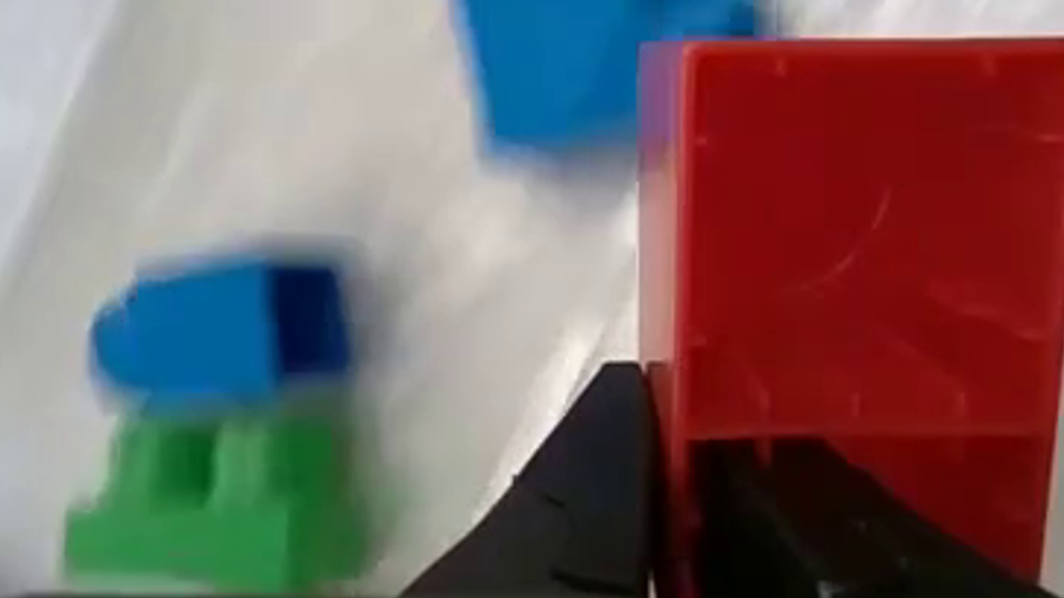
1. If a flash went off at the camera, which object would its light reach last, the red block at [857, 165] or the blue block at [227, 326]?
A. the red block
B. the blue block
B.
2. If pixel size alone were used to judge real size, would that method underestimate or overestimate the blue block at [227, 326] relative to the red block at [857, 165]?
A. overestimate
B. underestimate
B.
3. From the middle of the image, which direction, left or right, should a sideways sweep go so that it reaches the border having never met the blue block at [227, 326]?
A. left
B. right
B.
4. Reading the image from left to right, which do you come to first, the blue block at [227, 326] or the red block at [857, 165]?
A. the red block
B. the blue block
B.
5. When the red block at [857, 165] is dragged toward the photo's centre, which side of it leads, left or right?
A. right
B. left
B.
